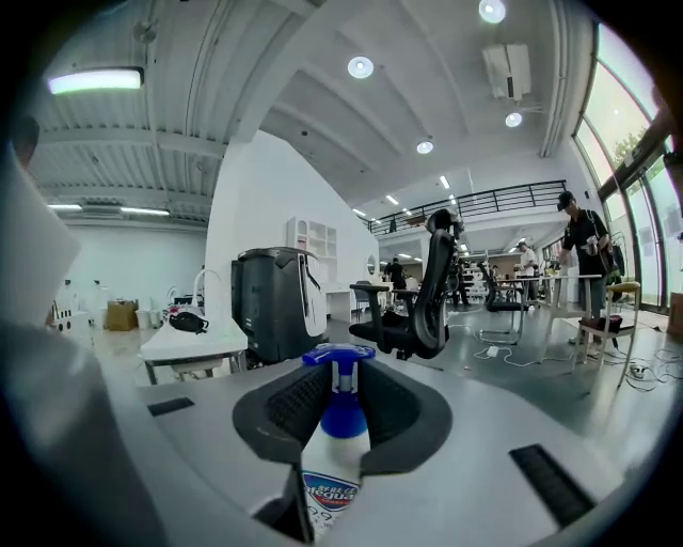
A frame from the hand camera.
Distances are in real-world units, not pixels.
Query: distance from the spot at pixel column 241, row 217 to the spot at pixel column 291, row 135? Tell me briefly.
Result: About 470 centimetres apart.
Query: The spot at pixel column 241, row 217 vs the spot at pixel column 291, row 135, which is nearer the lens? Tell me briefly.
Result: The spot at pixel column 241, row 217, I think.
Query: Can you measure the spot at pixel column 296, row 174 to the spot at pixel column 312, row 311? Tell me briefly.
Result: Roughly 286 centimetres.
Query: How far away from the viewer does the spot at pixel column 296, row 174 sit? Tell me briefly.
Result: Approximately 288 centimetres.
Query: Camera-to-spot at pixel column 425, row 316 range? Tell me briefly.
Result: Approximately 80 centimetres.
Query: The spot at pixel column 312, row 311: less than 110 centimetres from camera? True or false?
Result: false
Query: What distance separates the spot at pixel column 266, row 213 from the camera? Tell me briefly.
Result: I'd say 237 centimetres.
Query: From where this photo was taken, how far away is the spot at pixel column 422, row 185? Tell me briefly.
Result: 584 centimetres or so.
